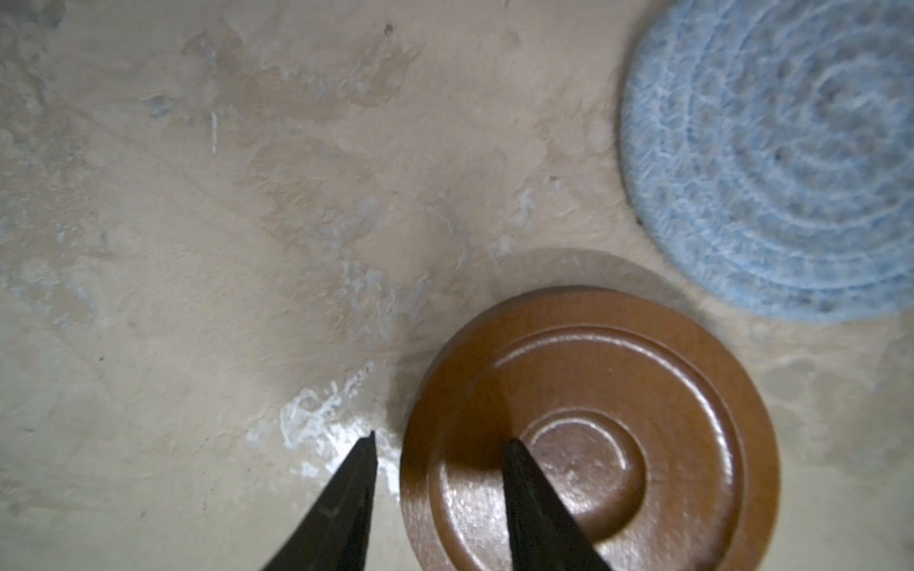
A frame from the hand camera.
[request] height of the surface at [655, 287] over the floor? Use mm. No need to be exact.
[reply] 0 mm
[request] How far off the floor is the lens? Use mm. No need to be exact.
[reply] 103 mm
